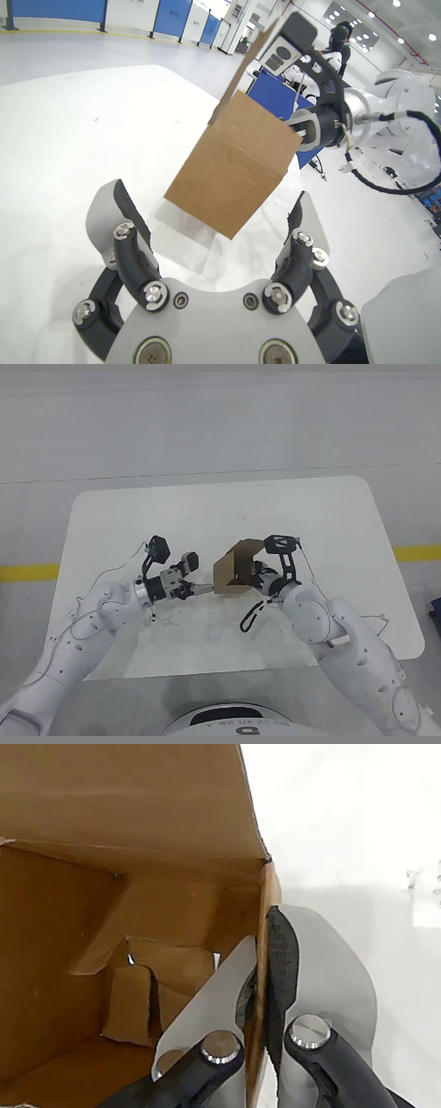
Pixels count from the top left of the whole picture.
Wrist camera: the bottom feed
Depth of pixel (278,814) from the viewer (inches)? 8.8 inches
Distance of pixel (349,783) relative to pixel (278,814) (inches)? 1.6 inches
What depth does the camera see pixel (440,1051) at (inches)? 6.4 inches
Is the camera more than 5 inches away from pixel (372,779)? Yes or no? yes
